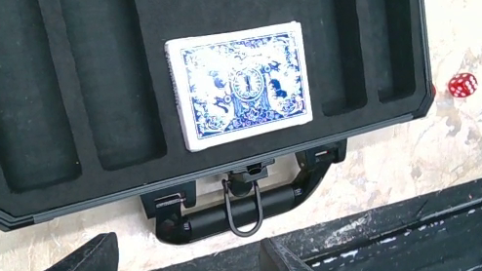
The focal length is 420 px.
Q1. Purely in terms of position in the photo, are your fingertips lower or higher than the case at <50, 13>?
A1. lower

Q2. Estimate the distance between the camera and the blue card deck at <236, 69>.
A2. 10.3 inches

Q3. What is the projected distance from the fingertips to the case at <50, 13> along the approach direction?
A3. 5.3 inches

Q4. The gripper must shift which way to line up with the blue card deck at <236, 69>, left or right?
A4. right

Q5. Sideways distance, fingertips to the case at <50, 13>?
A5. 3.1 inches to the left

